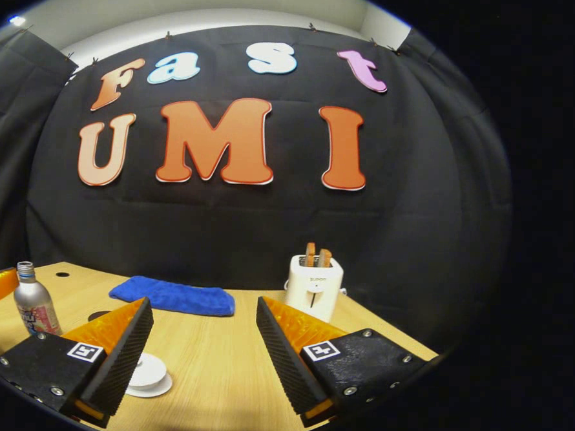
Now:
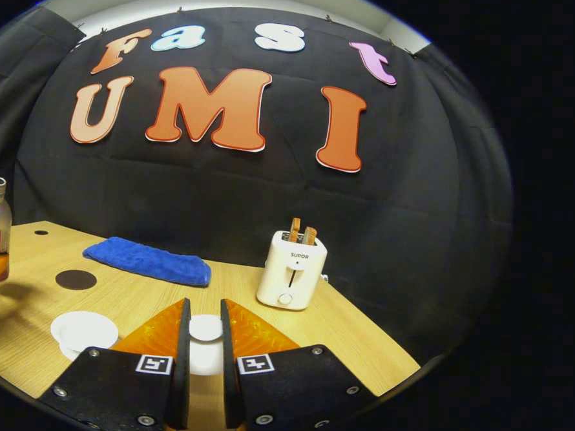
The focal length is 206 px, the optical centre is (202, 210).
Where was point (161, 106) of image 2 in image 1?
[168, 145]
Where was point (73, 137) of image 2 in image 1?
[83, 180]
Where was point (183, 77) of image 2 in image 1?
[185, 113]
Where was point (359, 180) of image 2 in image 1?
[365, 195]
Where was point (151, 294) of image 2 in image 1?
[182, 328]
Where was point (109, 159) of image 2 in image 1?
[122, 201]
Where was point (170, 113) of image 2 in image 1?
[178, 152]
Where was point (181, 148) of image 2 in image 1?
[193, 187]
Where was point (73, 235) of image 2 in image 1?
[95, 276]
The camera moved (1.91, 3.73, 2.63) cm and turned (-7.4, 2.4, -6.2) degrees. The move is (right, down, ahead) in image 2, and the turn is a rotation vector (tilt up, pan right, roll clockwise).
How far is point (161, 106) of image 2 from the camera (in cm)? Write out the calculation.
Same point in image 1: (168, 145)
Lens distortion: too large to triangulate
Depth ≈ 56.3 cm
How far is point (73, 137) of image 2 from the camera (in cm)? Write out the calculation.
Same point in image 1: (83, 180)
Lens distortion: too large to triangulate
Depth ≈ 65.5 cm
